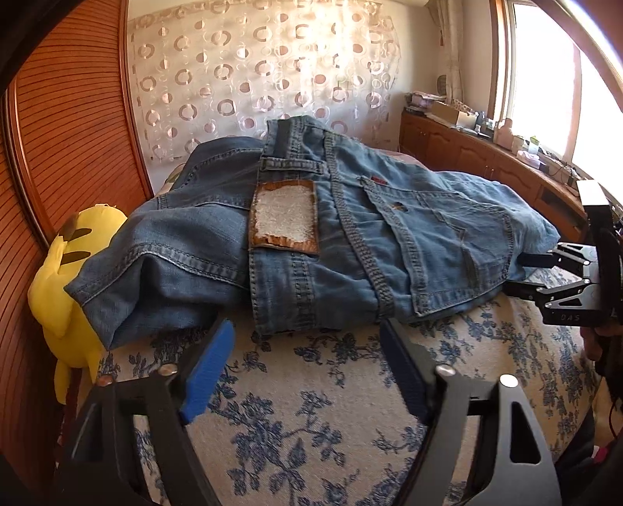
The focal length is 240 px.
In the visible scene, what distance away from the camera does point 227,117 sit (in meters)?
1.535

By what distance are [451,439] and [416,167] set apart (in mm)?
306

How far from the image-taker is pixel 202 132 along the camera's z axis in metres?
1.561

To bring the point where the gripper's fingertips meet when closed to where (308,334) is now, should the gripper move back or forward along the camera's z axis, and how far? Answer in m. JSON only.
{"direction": "forward", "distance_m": 0.032}

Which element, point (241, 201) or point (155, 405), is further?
point (241, 201)

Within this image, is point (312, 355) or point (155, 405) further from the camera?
point (312, 355)

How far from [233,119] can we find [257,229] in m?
1.837

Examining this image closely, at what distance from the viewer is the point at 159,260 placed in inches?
4.84

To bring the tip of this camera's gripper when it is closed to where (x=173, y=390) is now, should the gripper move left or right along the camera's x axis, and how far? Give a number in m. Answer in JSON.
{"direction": "left", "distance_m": 0.045}

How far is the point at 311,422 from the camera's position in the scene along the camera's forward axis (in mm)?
117

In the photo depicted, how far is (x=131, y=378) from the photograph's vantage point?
0.128m

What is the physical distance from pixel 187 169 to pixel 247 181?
0.128 m

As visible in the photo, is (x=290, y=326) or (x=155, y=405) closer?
(x=155, y=405)

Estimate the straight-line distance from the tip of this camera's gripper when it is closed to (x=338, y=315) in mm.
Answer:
25

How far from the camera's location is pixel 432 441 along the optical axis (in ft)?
0.137

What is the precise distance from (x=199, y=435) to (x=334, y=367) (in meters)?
0.099

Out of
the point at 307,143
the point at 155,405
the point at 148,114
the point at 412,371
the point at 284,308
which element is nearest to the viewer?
the point at 155,405

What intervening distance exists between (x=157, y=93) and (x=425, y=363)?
82.85 inches

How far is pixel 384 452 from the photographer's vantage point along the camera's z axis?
0.328 ft

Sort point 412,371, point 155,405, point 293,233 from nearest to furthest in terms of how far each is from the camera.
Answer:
point 155,405
point 412,371
point 293,233

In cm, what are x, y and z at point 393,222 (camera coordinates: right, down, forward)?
(7.0, -3.1, 18.2)

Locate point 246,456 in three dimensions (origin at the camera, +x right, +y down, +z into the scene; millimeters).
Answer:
(-34, 112, 101)

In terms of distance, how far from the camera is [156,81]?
1.153 meters

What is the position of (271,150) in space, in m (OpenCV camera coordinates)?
(-0.030, -0.099, 0.197)

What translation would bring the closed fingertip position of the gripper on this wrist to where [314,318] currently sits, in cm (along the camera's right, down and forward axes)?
(0.5, 0.0, 1.4)

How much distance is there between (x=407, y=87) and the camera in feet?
5.120

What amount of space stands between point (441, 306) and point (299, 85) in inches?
76.18
